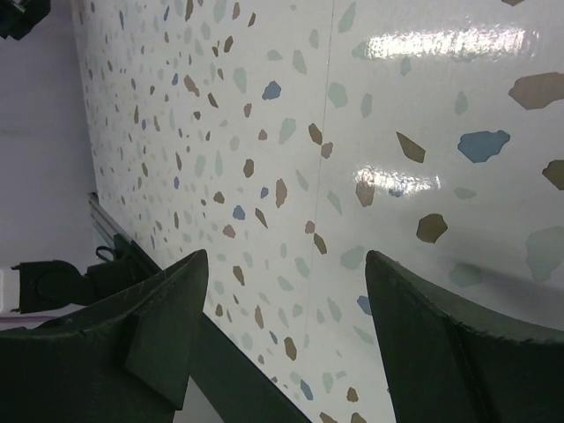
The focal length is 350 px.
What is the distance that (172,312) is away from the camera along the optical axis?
103 millimetres

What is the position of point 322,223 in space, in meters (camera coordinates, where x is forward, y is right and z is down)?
(0.211, 0.021, 0.004)

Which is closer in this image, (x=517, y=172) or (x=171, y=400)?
(x=171, y=400)

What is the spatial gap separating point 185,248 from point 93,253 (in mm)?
487

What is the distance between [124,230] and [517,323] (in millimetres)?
593

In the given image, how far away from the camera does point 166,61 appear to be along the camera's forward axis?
332 millimetres

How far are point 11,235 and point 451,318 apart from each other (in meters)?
0.80

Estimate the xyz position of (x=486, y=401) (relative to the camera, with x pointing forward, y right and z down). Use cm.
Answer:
(6.3, 3.6, 3.4)

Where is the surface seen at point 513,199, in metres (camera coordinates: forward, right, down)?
(0.130, 0.085, -0.007)

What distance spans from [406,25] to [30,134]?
699mm

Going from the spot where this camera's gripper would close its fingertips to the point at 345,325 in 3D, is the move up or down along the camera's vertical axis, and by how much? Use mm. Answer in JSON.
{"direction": "down", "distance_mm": 49}

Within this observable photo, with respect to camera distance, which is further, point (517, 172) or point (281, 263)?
point (281, 263)

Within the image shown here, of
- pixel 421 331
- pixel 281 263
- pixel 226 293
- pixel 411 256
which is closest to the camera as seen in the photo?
pixel 421 331

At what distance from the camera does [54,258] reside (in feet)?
2.32

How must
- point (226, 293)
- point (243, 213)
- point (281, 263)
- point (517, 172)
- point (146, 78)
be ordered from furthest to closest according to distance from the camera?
point (146, 78) > point (226, 293) > point (243, 213) > point (281, 263) > point (517, 172)

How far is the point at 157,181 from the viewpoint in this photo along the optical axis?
0.41 meters

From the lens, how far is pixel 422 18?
142 mm

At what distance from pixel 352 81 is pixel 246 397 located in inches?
11.69

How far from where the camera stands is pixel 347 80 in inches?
6.97

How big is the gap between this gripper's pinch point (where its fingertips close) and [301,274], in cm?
9.0

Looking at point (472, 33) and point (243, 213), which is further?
point (243, 213)

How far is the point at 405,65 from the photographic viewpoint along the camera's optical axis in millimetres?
152

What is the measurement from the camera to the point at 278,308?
0.871 feet

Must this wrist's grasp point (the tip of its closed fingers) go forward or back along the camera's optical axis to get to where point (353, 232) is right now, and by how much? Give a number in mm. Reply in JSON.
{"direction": "forward", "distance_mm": 45}

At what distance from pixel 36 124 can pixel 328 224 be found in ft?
2.14

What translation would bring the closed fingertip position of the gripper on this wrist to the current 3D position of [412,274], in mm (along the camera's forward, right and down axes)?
(-37, 42, 1)

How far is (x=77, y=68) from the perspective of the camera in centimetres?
62.6
